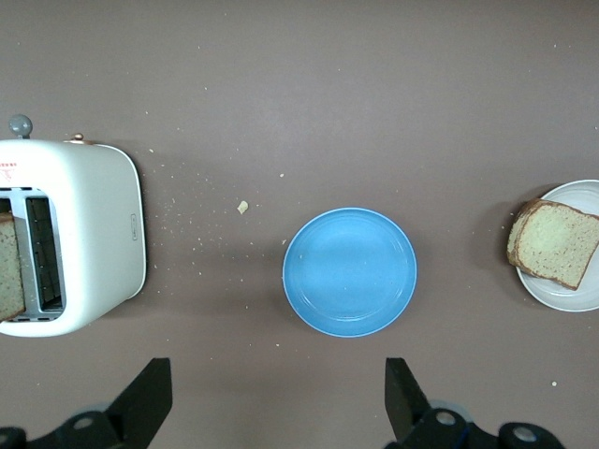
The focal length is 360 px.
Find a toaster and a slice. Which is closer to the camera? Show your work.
Toaster: pixel (71, 192), depth ≈ 38.6 cm
Slice: pixel (554, 238), depth ≈ 51.3 cm
Depths: 38.6 < 51.3
Closer: toaster
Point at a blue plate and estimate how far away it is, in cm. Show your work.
Pixel: (350, 261)
Opposite edges: (283, 272), (416, 272)
Span in pixels = 416 - 283 = 133 px
Real span ≈ 19.8 cm
Distance from the camera = focal length × real span / span in pixels = 360 × 19.8 / 133 = 53.6 cm
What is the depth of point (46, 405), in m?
0.597
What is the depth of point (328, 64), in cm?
51.4
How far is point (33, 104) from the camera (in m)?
0.524
